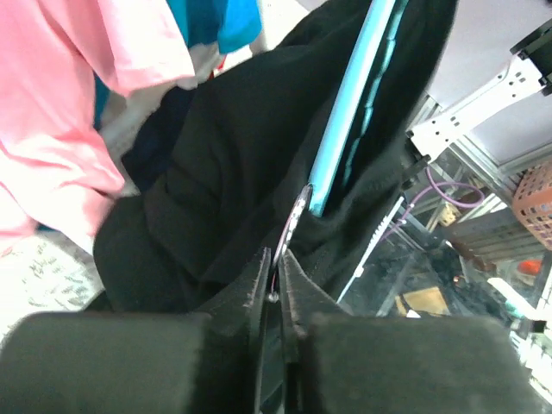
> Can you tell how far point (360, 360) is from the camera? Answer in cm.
3.2cm.
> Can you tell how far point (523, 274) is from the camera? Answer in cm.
79.8cm.
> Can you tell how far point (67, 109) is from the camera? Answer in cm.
34.9cm.
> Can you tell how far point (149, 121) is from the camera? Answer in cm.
46.9cm.
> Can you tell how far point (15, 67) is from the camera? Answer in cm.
29.7cm.
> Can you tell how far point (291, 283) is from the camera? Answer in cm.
10.0cm.
